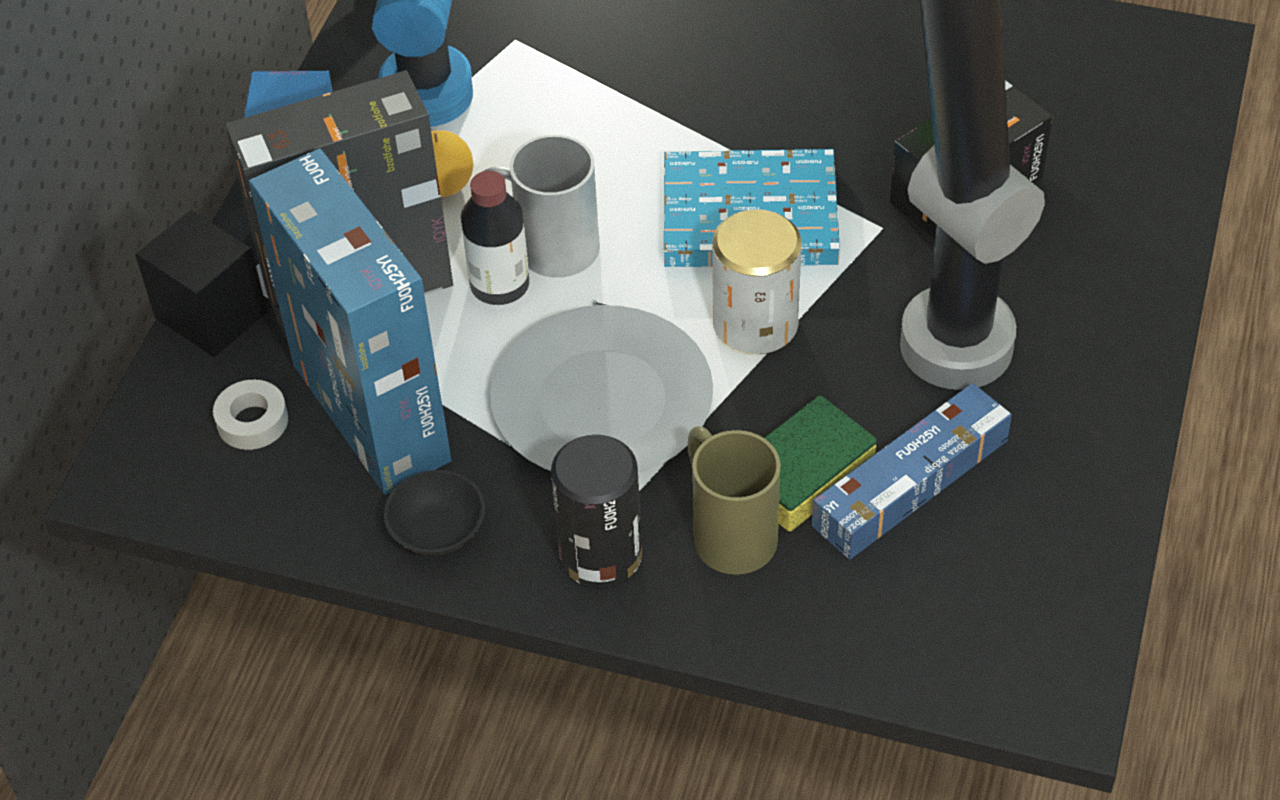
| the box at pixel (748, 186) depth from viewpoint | 1.97 m |
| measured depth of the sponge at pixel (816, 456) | 1.76 m |
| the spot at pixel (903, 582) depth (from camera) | 1.73 m |
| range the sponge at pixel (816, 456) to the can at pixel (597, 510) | 0.21 m |
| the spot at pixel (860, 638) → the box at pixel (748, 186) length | 0.47 m |
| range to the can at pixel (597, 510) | 1.64 m |
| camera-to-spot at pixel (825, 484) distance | 1.75 m |
